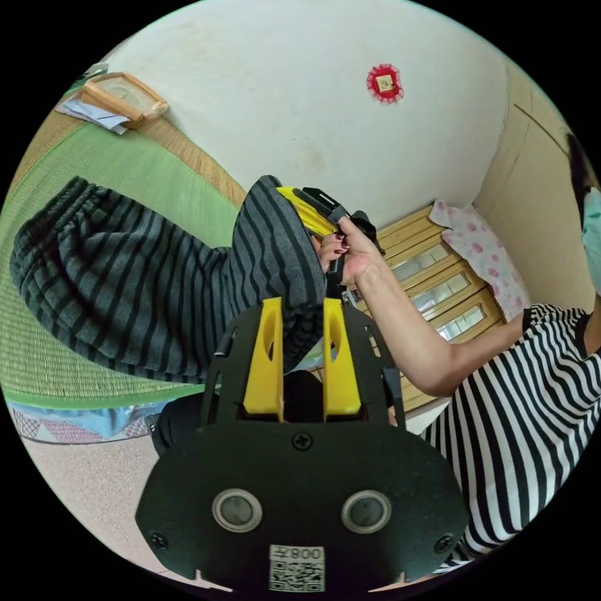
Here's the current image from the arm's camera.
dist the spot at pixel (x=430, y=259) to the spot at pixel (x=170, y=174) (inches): 81.7
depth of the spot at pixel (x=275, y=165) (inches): 36.9
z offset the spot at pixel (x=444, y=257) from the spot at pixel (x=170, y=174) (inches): 40.8
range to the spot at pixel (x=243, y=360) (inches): 3.1
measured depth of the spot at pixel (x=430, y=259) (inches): 59.9
